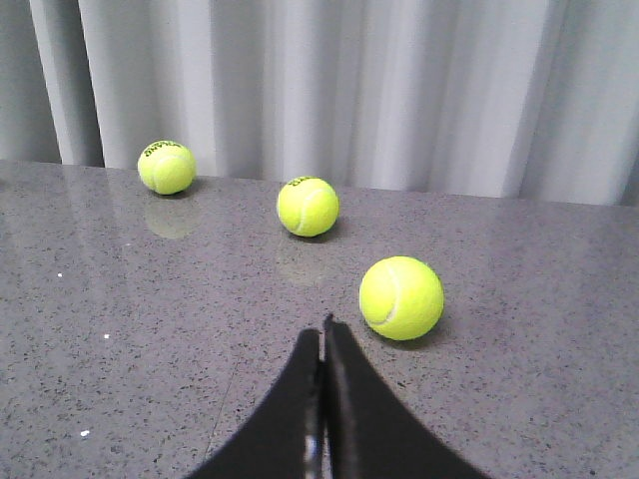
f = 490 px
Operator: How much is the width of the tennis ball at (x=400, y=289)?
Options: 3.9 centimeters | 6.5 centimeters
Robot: 6.5 centimeters
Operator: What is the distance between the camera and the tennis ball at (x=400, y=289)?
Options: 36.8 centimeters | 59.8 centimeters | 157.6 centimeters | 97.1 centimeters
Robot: 36.8 centimeters
